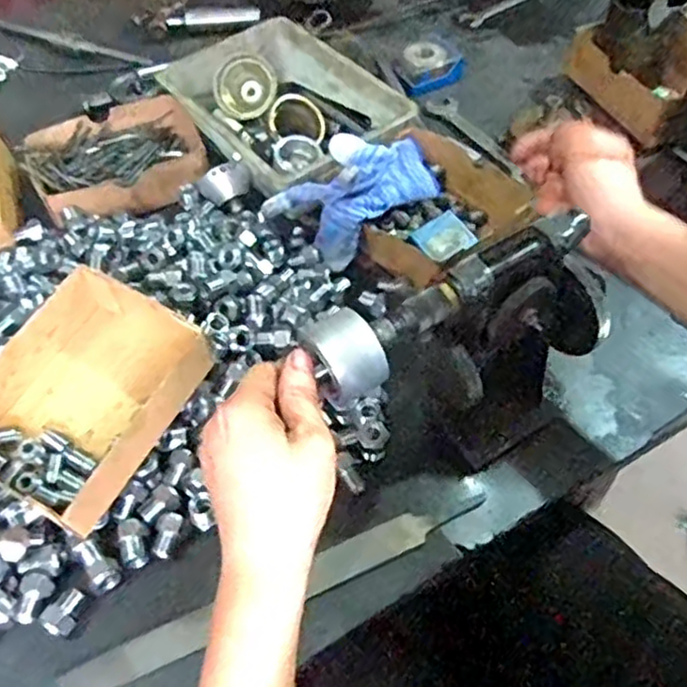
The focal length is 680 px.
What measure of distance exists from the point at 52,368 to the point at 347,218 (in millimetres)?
282

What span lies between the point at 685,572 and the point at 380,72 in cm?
88.9

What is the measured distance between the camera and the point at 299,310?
21.96 inches

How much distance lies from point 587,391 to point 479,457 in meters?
0.112

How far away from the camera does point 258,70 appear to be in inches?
30.01

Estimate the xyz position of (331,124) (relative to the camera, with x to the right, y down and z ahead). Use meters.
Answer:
(-0.013, -0.229, 0.711)

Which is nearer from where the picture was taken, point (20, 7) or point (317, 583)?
point (317, 583)

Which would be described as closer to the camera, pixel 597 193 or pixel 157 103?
pixel 597 193

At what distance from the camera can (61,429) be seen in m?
0.475

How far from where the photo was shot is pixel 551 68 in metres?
0.823

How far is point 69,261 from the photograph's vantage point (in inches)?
24.02

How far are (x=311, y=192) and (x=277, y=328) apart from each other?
13.8cm

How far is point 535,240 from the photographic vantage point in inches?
16.40

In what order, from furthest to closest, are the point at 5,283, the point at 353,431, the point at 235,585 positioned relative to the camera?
the point at 5,283
the point at 353,431
the point at 235,585

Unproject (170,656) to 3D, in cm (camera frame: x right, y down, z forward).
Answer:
(-10.8, 19.5, 41.6)

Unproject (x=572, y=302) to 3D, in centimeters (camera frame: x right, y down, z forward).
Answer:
(14.8, -2.6, 44.6)

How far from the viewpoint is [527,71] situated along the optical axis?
33.09 inches

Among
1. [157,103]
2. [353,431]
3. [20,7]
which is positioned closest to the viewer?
[353,431]

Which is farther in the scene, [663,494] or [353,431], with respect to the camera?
[663,494]

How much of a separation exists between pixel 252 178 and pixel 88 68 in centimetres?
32.7

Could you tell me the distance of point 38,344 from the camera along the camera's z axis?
0.483 m

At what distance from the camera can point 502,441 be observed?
51.2 centimetres

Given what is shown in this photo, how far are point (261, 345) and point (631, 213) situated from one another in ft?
0.925
